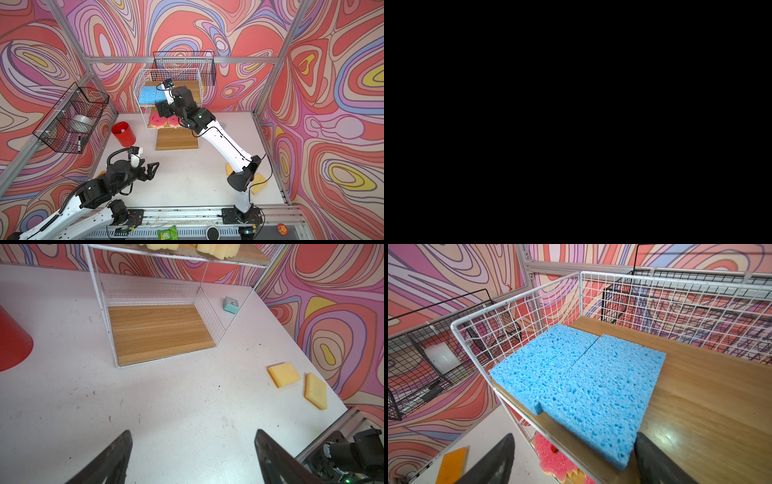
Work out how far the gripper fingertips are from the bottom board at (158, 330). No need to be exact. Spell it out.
Thirty-five centimetres
